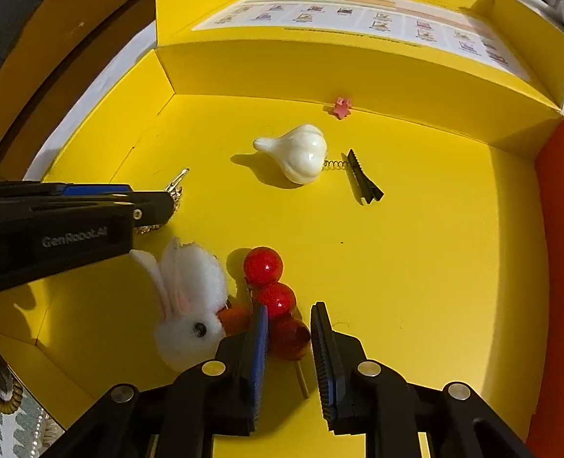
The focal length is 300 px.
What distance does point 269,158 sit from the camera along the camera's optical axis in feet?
0.63

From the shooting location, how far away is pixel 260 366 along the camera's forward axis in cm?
8.4

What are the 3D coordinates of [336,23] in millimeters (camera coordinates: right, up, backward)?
(42, 161, -193)

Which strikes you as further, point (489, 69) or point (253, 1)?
point (253, 1)

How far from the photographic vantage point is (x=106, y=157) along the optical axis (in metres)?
0.20

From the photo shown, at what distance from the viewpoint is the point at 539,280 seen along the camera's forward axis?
0.13 metres

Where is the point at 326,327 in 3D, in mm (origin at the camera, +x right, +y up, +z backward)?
(15, -34, -99)

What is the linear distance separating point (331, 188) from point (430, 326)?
95 millimetres

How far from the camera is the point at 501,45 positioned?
185 mm

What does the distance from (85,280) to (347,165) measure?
0.19 metres

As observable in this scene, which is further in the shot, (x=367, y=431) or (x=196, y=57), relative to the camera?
(x=196, y=57)

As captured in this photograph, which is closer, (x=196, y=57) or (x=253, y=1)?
(x=196, y=57)

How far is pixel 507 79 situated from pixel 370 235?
0.15 m

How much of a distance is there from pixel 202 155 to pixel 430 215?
0.16 m

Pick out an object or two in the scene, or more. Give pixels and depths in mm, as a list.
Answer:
- small pink star [342, 108]: 200 mm
- black toothed clasp [362, 178]: 168 mm
- pearly white garlic-shaped clip [301, 159]: 153 mm
- white fluffy bunny clip [192, 309]: 118 mm

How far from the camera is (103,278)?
0.555 ft

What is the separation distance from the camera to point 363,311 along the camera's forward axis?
13.8cm

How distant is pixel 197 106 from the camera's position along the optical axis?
0.778ft
